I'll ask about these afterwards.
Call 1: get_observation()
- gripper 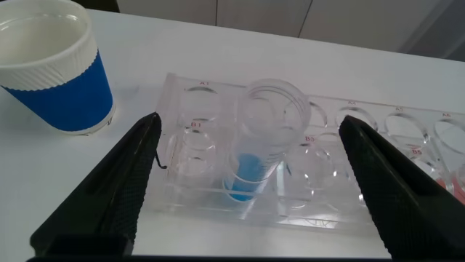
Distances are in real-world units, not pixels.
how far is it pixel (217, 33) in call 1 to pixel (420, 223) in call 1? ~29.8 cm.
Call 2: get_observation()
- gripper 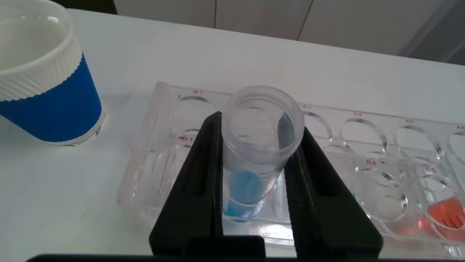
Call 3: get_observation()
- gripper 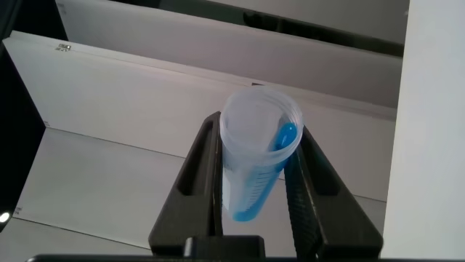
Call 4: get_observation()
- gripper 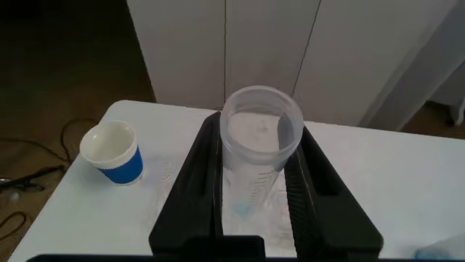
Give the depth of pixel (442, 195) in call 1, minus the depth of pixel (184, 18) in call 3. -82.8 cm.
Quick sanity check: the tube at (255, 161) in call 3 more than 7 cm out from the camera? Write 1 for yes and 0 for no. 1
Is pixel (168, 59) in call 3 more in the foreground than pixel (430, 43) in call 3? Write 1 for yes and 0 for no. 0
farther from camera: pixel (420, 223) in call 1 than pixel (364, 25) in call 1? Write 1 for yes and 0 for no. 0
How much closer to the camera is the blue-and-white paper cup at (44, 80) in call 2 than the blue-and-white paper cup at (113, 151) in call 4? 20.2 cm.
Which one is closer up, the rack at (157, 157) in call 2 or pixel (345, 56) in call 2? The rack at (157, 157) in call 2.
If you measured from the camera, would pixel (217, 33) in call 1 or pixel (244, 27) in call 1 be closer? Pixel (217, 33) in call 1.
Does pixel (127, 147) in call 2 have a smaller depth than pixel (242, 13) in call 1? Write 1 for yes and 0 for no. 1
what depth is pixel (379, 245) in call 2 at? ~6.2 cm.
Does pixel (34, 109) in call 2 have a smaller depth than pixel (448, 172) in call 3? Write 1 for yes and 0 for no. 1
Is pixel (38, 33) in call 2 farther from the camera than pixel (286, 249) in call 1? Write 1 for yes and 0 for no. 0
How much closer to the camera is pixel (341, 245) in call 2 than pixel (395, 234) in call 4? 28.9 cm.
